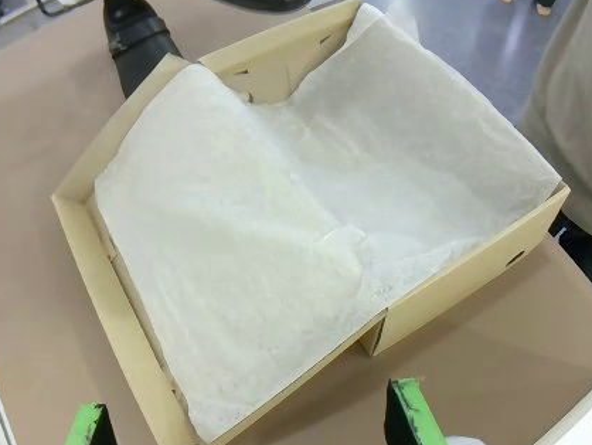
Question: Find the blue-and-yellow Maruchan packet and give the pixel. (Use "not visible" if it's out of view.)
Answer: not visible

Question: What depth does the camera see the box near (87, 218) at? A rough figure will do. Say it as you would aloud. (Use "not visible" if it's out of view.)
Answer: Fifty-five centimetres

